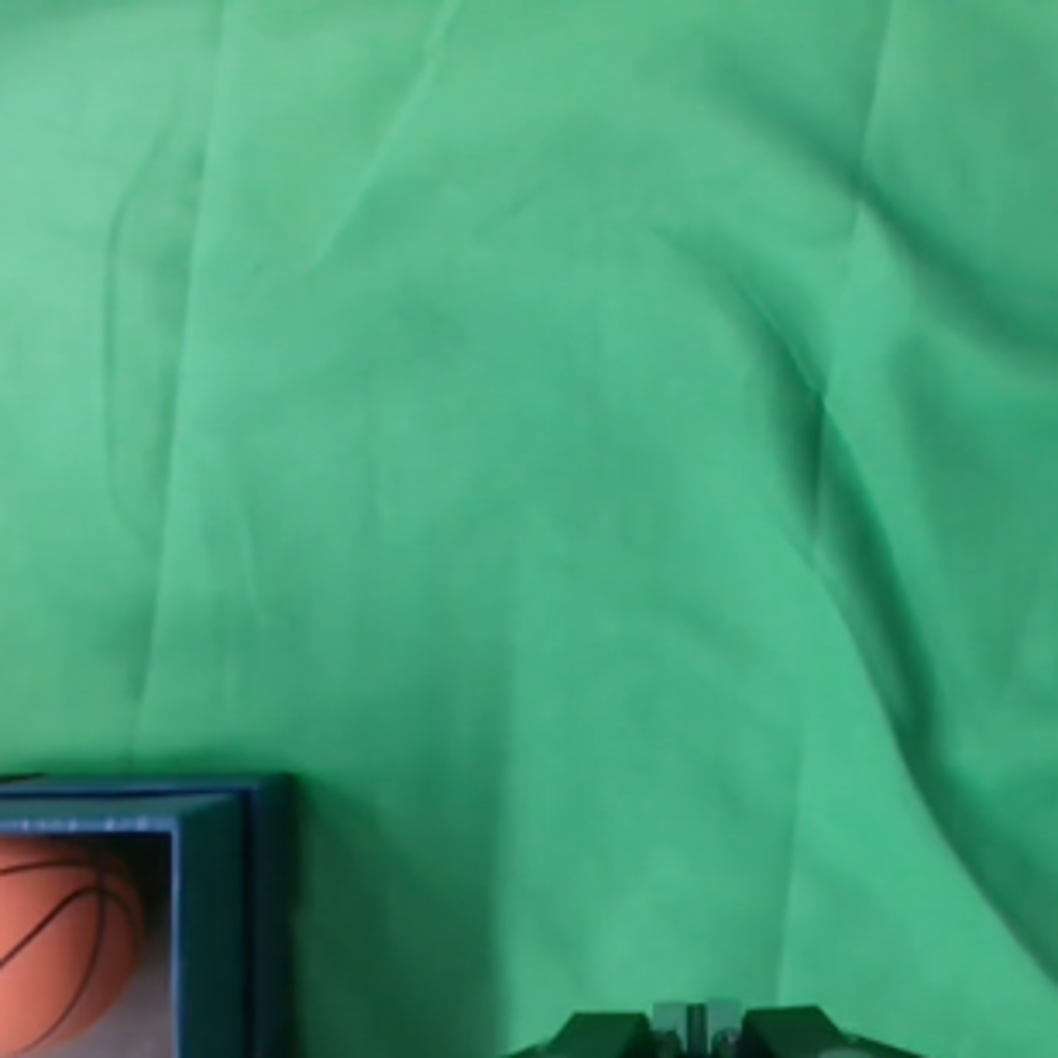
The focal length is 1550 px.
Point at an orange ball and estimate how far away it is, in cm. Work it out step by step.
Position in the image: (8, 942)
Endpoints: (8, 839), (8, 1056)
Apparent size = 1056 - 839 = 217 px
Real size ≈ 4.9 cm
Distance from the camera = focal length · real size / apparent size = 1550 · 4.9 / 217 = 35.0 cm
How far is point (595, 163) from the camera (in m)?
0.426
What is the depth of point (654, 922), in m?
0.424
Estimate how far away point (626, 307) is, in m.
0.426
